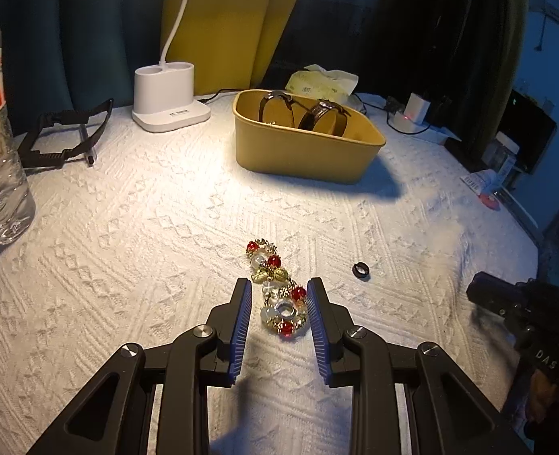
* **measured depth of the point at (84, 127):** 244 mm
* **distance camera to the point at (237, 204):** 207 mm
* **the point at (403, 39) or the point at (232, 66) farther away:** The point at (403, 39)
